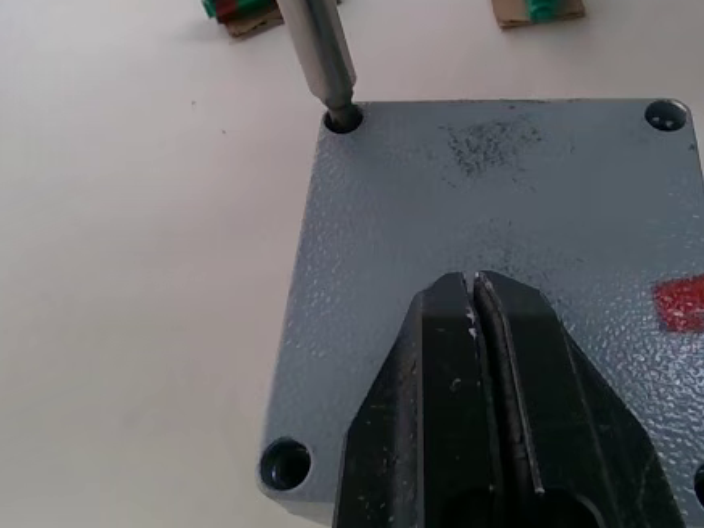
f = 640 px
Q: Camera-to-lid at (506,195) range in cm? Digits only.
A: 10.9
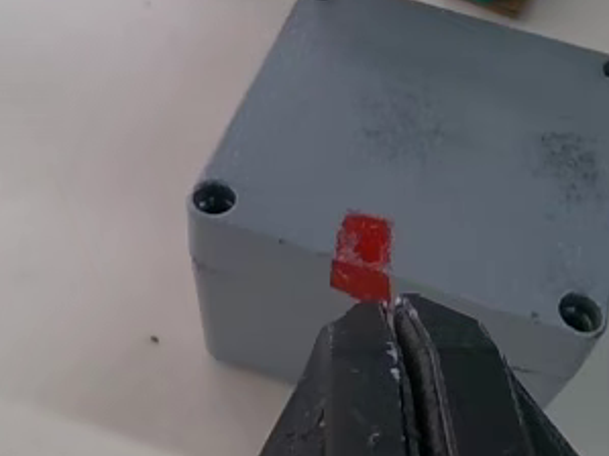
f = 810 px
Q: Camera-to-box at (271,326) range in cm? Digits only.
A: 16.0
